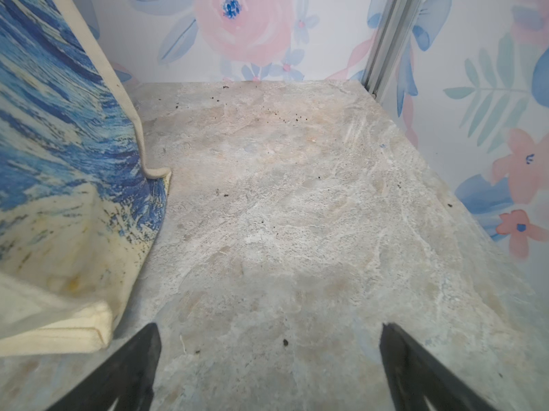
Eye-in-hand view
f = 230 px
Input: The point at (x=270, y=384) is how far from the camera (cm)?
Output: Approximately 14.4 cm.
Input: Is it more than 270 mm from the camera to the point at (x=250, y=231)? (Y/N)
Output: N.
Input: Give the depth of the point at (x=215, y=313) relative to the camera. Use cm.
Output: Approximately 16.6 cm.
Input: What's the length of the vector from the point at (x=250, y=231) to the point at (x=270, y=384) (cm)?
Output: Approximately 10.6 cm.
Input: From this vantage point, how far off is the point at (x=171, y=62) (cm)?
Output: Approximately 36.7 cm.
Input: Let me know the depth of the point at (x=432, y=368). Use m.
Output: Approximately 0.067 m.
